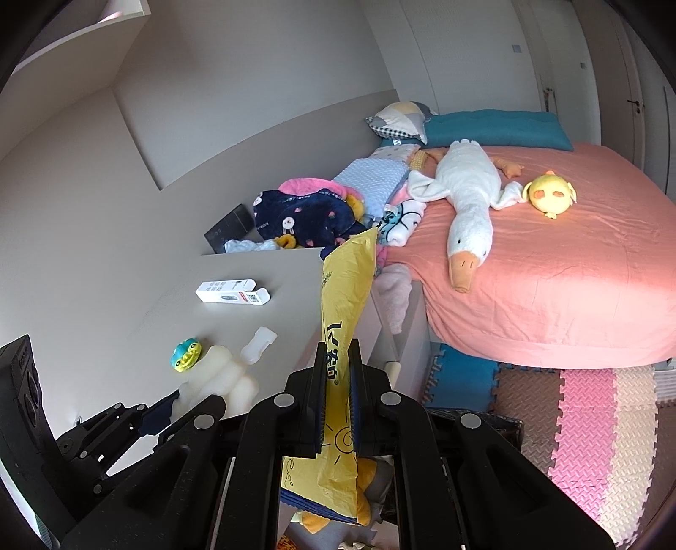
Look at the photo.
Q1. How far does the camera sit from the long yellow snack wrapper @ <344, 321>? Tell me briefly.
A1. It's about 11.4 centimeters away.

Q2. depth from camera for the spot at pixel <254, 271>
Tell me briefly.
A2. Roughly 45.4 centimeters from the viewpoint.

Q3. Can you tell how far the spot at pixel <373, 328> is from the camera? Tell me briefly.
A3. I'd estimate 45.3 centimeters.

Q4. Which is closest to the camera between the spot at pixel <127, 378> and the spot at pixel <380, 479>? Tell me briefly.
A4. The spot at pixel <127, 378> sits closer.

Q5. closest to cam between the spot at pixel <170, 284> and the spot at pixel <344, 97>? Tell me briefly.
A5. The nearer one is the spot at pixel <170, 284>.

